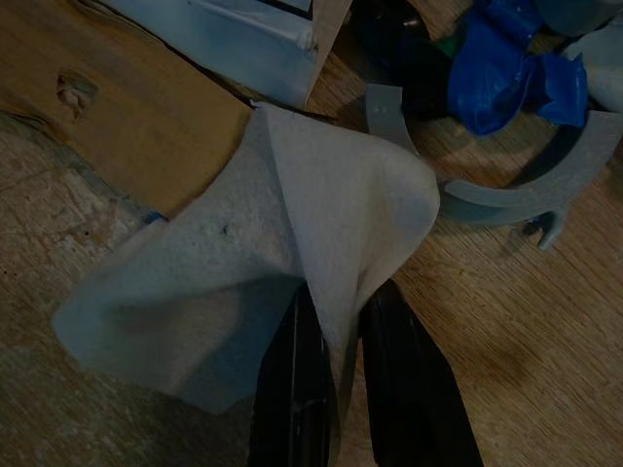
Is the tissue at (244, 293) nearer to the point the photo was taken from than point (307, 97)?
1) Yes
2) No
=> 1
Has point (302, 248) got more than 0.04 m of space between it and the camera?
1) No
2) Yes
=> 2
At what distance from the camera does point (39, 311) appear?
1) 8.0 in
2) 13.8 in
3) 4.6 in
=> 3
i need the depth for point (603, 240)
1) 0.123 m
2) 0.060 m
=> 1
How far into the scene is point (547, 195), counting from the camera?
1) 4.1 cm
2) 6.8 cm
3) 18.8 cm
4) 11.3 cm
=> 4
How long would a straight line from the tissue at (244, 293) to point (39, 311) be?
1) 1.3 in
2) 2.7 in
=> 2
